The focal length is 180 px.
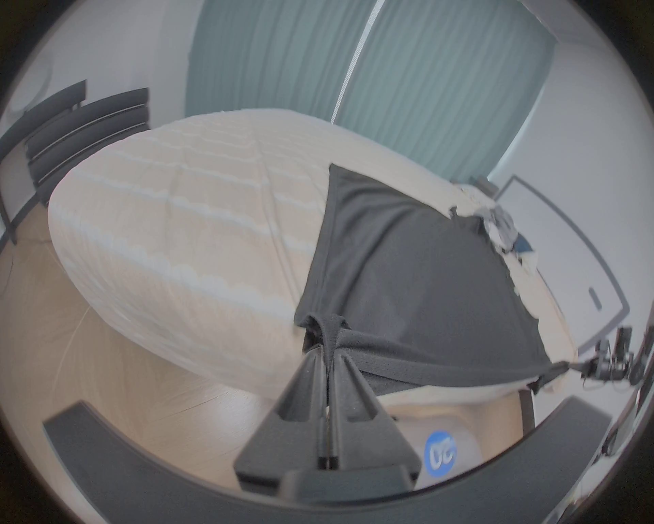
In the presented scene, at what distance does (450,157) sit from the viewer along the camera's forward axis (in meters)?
1.357

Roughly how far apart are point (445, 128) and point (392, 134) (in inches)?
20.14

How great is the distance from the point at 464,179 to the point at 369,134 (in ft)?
3.732

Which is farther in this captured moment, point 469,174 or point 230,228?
point 469,174

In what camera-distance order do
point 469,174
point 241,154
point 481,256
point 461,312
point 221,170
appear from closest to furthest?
point 461,312 < point 221,170 < point 241,154 < point 481,256 < point 469,174

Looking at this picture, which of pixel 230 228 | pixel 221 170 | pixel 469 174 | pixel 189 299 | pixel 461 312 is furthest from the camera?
pixel 469 174

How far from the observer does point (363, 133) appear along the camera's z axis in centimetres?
137.0

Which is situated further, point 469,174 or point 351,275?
point 469,174

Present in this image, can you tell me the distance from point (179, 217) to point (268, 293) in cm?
12.4

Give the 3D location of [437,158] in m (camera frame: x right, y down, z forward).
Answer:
(1.092, -1.010, 1.400)

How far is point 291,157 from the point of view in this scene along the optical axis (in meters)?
0.327

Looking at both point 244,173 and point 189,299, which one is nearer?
point 189,299

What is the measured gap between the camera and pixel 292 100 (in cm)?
122.7

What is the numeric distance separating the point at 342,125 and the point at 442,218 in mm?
1490

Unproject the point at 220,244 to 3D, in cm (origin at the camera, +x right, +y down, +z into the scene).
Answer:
(-9.5, -1.6, 14.5)

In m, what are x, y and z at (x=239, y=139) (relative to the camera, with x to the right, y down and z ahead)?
(-0.194, -0.274, 0.322)

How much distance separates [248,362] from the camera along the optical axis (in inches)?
5.54

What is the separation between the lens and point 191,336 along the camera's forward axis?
0.429ft

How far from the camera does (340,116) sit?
1.289 m

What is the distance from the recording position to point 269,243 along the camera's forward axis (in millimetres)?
165

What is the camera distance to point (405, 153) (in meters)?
1.428

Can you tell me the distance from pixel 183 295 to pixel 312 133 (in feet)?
2.256

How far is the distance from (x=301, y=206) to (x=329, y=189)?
0.265 feet
